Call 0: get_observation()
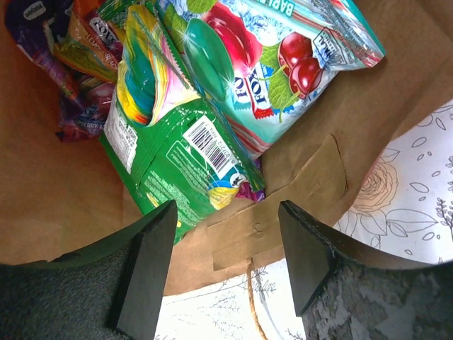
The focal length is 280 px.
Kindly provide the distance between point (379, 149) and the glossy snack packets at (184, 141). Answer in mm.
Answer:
~109 mm
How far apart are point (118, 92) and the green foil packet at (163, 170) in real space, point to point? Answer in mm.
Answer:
~62 mm
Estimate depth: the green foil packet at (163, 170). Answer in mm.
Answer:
~197 mm
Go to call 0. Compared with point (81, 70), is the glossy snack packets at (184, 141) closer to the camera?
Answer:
yes
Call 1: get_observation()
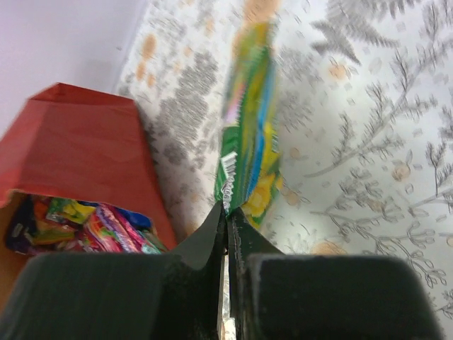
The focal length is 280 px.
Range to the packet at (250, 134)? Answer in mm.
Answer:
~138 mm
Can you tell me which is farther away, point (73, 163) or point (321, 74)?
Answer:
point (73, 163)
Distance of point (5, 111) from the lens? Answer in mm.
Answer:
~481 mm
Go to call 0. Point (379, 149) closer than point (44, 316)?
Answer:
no
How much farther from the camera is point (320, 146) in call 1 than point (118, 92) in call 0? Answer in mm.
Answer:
49 mm
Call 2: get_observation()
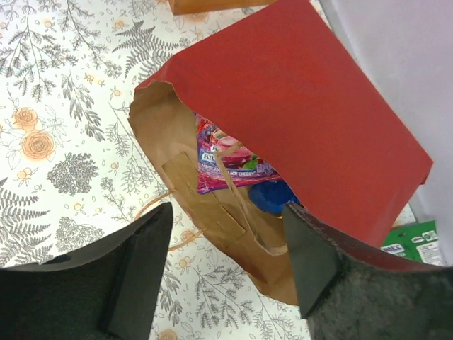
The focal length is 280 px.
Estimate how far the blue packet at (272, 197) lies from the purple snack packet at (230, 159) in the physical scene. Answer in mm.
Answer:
~79 mm
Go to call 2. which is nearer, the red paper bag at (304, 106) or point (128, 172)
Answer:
the red paper bag at (304, 106)
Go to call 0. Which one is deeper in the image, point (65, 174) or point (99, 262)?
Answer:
point (65, 174)
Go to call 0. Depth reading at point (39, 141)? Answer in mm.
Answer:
~254 mm
